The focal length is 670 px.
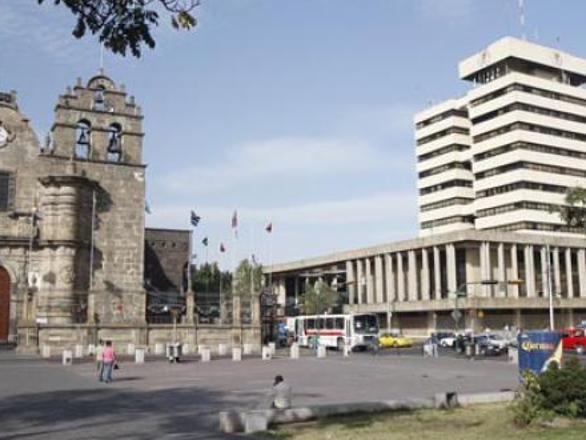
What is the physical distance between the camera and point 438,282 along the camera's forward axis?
76.1 metres

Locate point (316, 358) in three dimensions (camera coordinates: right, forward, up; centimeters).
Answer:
(139, 3971, -816)

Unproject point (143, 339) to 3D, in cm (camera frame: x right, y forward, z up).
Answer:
(-893, 4032, -713)

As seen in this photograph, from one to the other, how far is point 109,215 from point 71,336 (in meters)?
9.46

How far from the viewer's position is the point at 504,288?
2835 inches

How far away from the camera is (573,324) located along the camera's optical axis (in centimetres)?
7763

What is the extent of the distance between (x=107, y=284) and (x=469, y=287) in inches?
1599

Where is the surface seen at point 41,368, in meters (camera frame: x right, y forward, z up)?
(-10.84, 29.24, -6.42)

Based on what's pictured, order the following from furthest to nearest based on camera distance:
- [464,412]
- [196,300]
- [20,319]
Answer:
[196,300] > [20,319] > [464,412]

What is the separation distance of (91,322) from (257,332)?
10575 mm

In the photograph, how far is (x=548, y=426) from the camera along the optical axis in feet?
40.5

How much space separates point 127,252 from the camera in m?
45.5

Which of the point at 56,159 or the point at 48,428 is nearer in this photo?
the point at 48,428

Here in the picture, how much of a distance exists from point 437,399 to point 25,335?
2962cm

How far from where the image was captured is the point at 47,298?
1654 inches

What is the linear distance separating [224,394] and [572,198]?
11.3 metres

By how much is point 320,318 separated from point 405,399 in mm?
37840

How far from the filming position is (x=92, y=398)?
1868 cm

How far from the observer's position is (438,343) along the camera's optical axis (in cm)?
5755

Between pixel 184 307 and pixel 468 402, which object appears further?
pixel 184 307

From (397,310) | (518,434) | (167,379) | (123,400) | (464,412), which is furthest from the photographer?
(397,310)

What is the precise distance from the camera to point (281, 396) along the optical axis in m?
14.6

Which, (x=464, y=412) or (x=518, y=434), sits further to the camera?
(x=464, y=412)
